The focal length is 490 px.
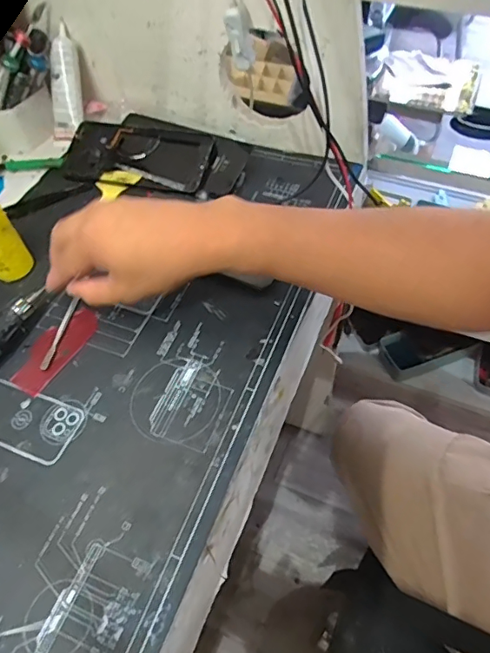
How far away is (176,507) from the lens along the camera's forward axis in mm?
347

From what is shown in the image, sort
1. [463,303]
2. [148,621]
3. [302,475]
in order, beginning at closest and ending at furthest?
[148,621], [463,303], [302,475]

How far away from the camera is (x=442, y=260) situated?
0.330 metres

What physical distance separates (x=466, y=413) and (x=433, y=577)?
0.737 m

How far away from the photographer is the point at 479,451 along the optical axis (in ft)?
1.795

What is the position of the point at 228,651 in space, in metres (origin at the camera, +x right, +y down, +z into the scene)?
(-0.032, 0.619, 0.958)

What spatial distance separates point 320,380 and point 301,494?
12.44 inches

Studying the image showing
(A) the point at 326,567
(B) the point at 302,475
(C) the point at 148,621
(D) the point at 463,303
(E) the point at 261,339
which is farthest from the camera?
(B) the point at 302,475

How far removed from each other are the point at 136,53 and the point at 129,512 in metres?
0.459

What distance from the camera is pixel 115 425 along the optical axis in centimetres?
38.4

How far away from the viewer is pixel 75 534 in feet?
1.119

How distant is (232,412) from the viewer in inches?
15.14

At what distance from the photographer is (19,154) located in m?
0.577

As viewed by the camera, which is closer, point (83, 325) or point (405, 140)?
point (83, 325)

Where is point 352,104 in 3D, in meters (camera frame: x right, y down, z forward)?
(0.106, -0.219, 0.475)

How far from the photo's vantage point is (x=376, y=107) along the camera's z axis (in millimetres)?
837

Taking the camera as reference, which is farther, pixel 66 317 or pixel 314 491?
pixel 314 491

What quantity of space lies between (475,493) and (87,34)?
0.634 m

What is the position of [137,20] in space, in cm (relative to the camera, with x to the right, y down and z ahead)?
(-10.9, -31.0, 49.1)

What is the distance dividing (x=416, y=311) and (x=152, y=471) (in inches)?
8.89

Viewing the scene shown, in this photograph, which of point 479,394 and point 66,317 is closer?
point 66,317

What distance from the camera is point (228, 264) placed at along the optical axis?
36.2cm

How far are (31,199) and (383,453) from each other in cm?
49.1
